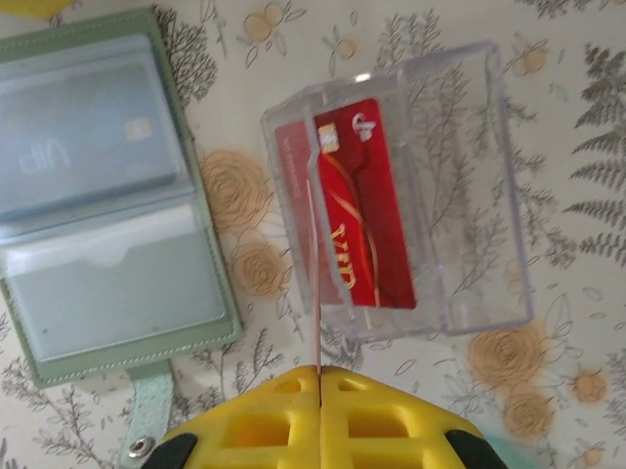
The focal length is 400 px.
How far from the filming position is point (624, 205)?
0.211 meters

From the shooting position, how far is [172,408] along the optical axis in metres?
0.211

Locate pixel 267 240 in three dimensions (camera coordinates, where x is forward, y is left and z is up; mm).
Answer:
(200, 22, -3)

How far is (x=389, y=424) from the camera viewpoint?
7.2 cm

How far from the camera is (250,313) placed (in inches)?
8.08

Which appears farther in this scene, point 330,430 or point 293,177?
point 293,177

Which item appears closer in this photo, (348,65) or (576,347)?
(348,65)

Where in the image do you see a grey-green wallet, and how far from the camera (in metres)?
(95, 193), 0.179 metres

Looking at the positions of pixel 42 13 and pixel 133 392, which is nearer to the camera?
pixel 42 13

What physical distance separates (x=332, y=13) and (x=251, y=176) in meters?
0.085

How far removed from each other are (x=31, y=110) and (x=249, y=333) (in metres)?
0.142

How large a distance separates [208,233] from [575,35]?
0.206m

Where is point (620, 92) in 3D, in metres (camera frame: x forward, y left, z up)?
(0.202, -0.158, 0.073)

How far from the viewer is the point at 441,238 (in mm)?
206

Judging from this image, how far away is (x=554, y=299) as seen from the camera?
217 mm

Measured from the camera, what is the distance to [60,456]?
0.686ft

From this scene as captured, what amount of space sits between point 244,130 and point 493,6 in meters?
0.134

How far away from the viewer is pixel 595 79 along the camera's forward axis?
0.656 ft

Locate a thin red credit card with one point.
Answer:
(314,274)

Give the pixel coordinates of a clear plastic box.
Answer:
(455, 193)
